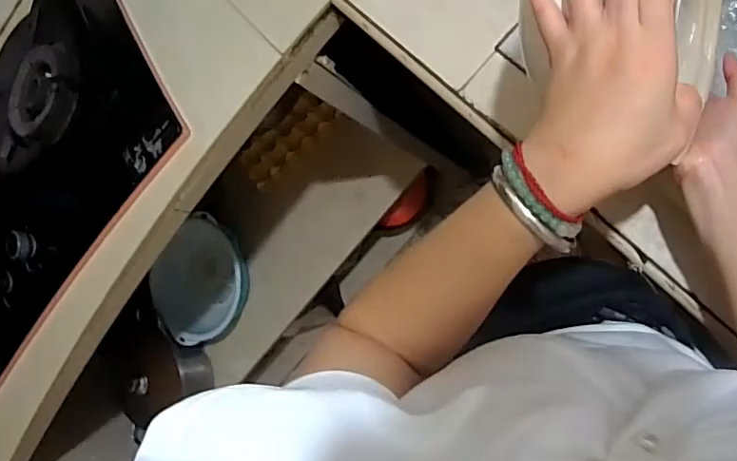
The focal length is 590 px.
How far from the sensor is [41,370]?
741mm

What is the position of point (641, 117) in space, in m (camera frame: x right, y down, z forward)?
(0.133, -0.052, 0.258)

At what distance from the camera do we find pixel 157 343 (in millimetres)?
1296

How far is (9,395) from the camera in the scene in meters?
0.76

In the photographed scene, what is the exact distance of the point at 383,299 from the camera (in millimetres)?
359

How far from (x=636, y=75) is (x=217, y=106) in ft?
1.67

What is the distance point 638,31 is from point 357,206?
3.254 ft

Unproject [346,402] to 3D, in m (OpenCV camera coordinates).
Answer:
(-0.011, 0.074, 0.244)

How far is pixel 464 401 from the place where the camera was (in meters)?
0.25

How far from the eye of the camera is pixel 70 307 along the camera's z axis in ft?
2.33

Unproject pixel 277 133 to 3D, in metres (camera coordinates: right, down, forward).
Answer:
(-0.214, -0.220, 1.341)

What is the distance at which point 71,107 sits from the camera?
0.75 meters

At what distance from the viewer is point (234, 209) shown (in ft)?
4.39

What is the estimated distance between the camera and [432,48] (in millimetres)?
559
